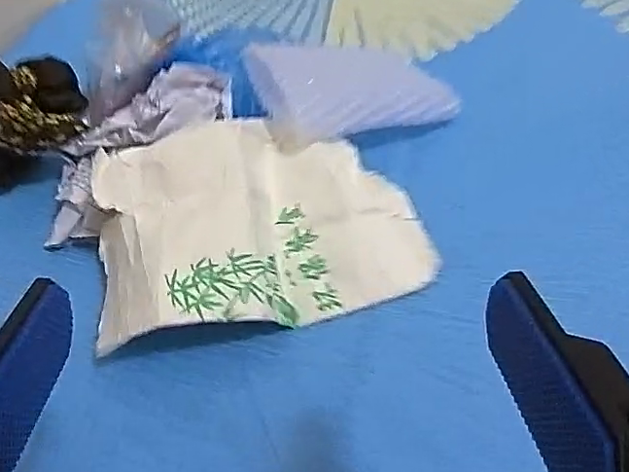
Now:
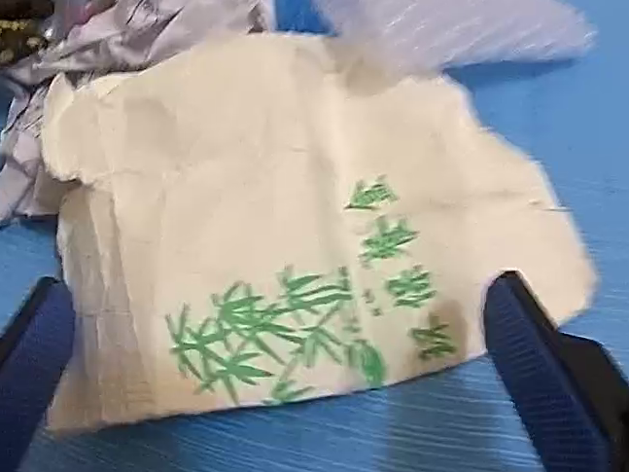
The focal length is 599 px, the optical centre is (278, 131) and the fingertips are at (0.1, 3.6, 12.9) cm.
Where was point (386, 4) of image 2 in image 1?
[299, 96]
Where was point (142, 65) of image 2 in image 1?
[150, 142]
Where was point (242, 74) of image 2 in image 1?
[209, 145]
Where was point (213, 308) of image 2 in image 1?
[191, 271]
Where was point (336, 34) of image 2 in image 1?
[271, 117]
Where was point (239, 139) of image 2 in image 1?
[207, 183]
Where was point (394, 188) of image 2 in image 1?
[303, 210]
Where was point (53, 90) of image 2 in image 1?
[97, 158]
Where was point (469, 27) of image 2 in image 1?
[357, 106]
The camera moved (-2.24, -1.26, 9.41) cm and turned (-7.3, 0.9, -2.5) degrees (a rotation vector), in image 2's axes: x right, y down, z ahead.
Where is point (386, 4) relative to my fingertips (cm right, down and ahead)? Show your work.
Same point in image 1: (299, 96)
Lens distortion: small
Corrected for the turn = (299, 96) rotated by (7.3, -0.9, 2.5) degrees = (293, 19)
Parallax in x = 293 − 386 = -93 px
Pixels from centre = 293 − 278 = 15 px
Depth = (focal length × move right − pixels from centre × move ahead) ÷ parallax = (599 × (-2.24) − 15 × 9.41) ÷ (-93) = (-1341.76 − 141.15) ÷ (-93) = -1482.91 ÷ (-93) = 15.9 cm
Right of the camera ≈ 3.0 cm
Down from the camera ≈ -3.5 cm
Offset = (right, down, depth) − fingertips = (3.0, -3.5, 15.9) − (0.1, 3.6, 12.9) = (2.9, -7.1, 3.0) cm
Would the fingertips close on that exact spot? no
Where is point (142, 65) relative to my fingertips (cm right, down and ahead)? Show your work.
Same point in image 1: (150, 142)
Lens distortion: small
Corrected for the turn = (150, 142) rotated by (7.3, -0.9, 2.5) degrees = (141, 59)
Parallax in y = 59 − 65 = -6 px, too small to triangulate
Depth ≈ 15.4 cm
Right of the camera = (x − centre x) × depth ÷ focal length = (142 − 278) × 15.4 ÷ 599 = -3.5 cm
Down from the camera = (y − centre y) × depth ÷ focal length = (65 − 131) × 15.4 ÷ 599 = -1.7 cm
Offset = (right, down, depth) − fingertips = (-3.5, -1.7, 15.4) − (0.1, 3.6, 12.9) = (-3.6, -5.3, 2.5) cm
Would the fingertips close on that exact spot? no
